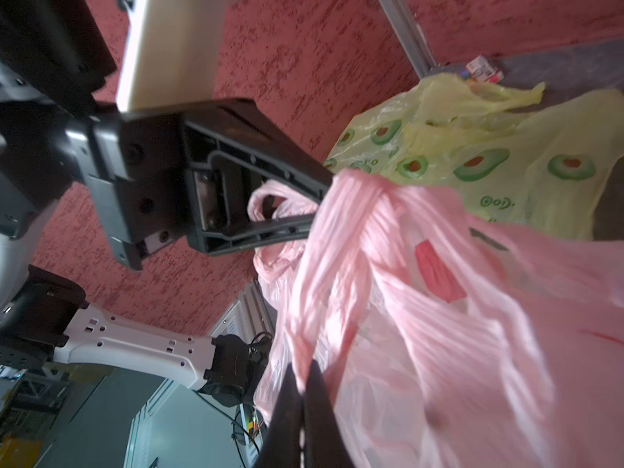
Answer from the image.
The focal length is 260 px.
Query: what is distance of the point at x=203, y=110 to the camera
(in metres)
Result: 0.110 metres
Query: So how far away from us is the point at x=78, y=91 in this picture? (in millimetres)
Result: 133 millimetres
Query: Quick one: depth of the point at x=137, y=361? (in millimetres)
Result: 355 millimetres
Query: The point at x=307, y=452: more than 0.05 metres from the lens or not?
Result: yes
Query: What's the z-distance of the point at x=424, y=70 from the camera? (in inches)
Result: 28.2 inches
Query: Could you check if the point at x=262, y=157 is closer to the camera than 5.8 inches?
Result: yes
